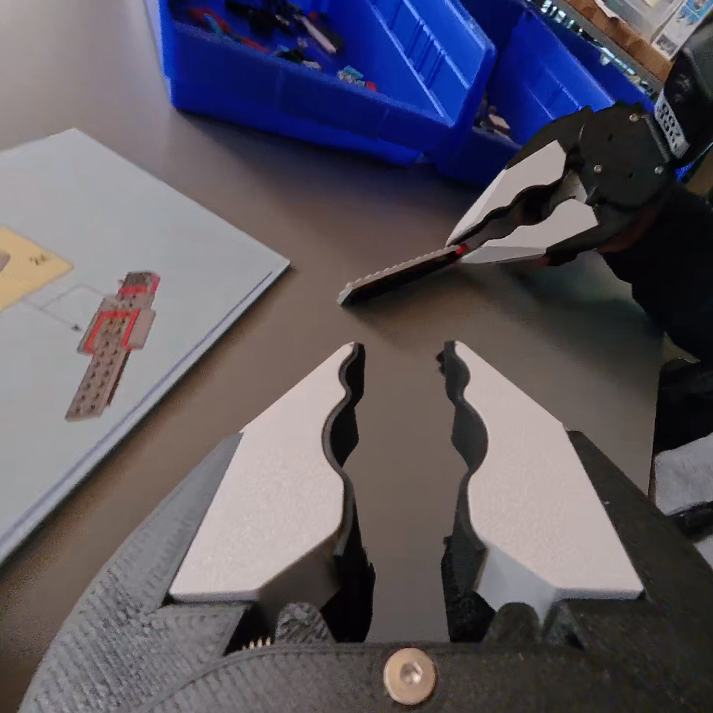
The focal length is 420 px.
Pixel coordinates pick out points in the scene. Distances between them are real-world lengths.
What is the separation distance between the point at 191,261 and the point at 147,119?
11.8 centimetres

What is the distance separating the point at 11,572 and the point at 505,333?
0.279 m

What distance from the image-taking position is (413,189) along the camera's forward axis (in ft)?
1.212

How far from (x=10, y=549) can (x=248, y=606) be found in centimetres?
11.1

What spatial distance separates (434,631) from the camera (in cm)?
15.6

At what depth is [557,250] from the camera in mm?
288

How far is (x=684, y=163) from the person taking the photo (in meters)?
0.273

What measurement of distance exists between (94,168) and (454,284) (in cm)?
21.9

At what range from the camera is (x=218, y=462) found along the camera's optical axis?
9.0 centimetres

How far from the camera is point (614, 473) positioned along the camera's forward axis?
0.076 metres

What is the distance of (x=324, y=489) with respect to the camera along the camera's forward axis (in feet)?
0.261

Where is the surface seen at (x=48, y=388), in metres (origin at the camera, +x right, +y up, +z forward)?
(-0.108, -0.013, 0.165)

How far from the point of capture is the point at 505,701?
43 millimetres

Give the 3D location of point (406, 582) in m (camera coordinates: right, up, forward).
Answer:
(0.021, -0.094, 0.164)

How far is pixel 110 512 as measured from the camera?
0.148m

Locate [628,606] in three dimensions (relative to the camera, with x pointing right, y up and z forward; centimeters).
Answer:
(4.0, -3.7, 5.4)
